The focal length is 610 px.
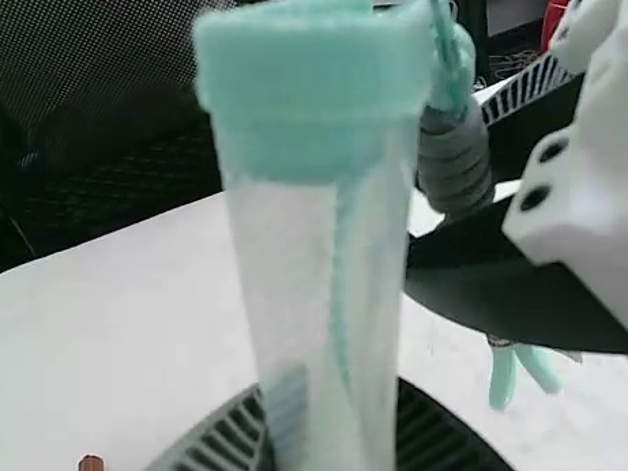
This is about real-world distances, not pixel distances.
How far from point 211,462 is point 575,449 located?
18.5 centimetres

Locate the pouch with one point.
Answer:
(326,203)

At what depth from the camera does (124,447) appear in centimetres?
27.7

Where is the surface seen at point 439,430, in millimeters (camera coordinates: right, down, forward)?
(21, 33, 102)

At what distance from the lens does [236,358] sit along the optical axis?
0.997ft

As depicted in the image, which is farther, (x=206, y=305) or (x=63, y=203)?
(x=63, y=203)

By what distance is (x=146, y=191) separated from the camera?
782mm

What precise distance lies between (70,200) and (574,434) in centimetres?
69.4

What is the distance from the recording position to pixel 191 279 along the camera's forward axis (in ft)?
1.17

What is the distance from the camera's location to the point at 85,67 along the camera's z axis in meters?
0.72

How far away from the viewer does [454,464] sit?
0.311ft

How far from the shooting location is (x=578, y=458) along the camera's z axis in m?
0.23

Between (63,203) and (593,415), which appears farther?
(63,203)

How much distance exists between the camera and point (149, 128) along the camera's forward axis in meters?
0.76

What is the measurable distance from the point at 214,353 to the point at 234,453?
0.713 feet

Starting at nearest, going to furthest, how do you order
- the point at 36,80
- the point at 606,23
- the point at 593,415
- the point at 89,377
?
the point at 606,23, the point at 593,415, the point at 89,377, the point at 36,80

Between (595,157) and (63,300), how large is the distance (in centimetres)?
34.1

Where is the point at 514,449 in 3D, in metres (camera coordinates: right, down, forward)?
(0.079, 0.084, 0.236)
